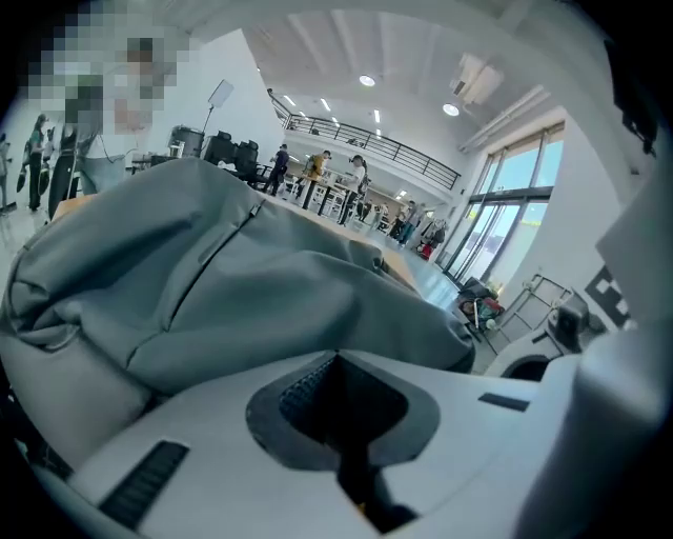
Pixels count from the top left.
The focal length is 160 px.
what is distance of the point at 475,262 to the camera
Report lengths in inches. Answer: around 117.4 in
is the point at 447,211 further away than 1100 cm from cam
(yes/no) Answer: no
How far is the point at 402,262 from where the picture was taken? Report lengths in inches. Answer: around 29.9 in
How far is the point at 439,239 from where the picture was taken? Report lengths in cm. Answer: around 449.2 cm
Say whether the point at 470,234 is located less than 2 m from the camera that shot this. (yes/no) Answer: no
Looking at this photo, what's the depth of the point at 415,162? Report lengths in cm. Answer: around 482.2 cm
